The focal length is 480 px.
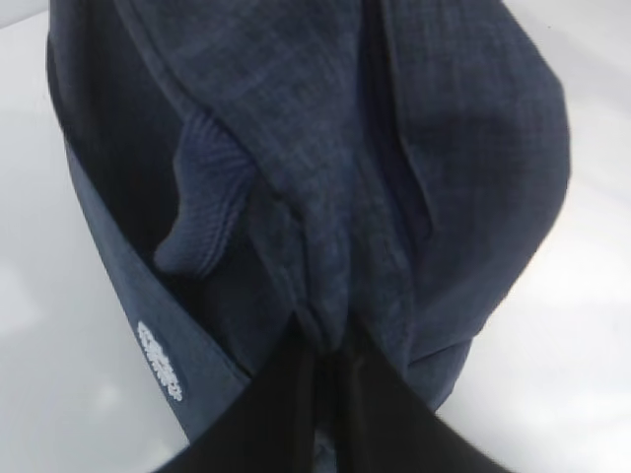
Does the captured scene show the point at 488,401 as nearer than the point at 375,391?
No

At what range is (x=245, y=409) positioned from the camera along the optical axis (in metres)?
0.077

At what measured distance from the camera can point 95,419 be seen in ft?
0.717

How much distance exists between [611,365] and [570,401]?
38mm

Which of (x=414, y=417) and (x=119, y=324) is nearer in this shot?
(x=414, y=417)

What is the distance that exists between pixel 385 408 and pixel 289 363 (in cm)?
2.1

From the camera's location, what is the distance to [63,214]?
27.1 cm

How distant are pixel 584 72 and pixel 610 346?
25.0 cm

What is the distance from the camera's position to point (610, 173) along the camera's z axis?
0.356m

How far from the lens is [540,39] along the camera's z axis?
1.429ft

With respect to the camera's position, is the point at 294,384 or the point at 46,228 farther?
the point at 46,228

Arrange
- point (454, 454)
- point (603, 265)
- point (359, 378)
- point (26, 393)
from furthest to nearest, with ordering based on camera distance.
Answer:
point (603, 265) > point (26, 393) > point (359, 378) > point (454, 454)

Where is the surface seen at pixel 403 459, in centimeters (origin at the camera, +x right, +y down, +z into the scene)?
(1.1, 3.1, 6.3)

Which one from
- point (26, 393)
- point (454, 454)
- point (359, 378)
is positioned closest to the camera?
point (454, 454)

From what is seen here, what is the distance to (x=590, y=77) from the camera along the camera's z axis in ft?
1.367

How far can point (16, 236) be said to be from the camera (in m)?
0.260

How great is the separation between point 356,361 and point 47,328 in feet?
0.658

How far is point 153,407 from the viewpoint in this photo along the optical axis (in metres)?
0.224

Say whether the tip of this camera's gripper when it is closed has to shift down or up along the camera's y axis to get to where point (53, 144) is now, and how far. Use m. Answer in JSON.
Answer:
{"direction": "up", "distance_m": 0.078}

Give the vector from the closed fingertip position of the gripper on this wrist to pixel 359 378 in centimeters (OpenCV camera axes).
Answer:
(0.6, -0.4, -3.4)

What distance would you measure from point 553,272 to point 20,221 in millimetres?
310

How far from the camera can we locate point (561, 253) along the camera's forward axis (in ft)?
1.016

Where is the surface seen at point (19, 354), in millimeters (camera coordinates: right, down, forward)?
(-138, 62, 228)

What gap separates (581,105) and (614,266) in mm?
148

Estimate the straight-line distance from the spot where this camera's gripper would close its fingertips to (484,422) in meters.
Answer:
0.165

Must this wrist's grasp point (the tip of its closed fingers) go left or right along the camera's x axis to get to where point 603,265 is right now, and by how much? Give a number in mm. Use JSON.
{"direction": "right", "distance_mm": 181}

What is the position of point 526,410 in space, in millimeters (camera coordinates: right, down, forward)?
(109, 98, 253)
